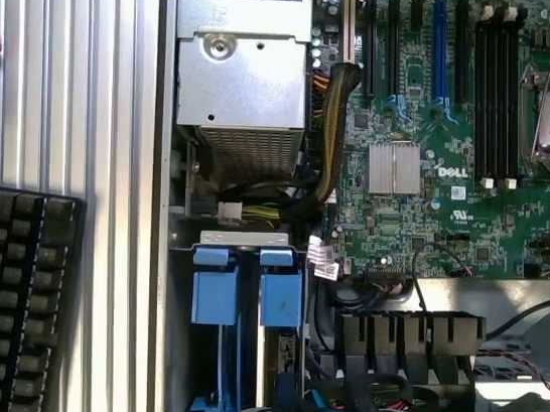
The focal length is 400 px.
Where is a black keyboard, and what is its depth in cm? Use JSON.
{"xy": [24, 234], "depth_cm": 31.2}
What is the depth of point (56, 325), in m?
0.325
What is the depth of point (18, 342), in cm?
31.8
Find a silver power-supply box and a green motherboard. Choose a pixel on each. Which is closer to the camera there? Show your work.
Silver power-supply box: at (244, 36), depth ≈ 19.2 cm
Green motherboard: at (476, 143), depth ≈ 33.9 cm
Compare the depths: 19.2 < 33.9
Closer: silver power-supply box
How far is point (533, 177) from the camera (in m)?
0.346
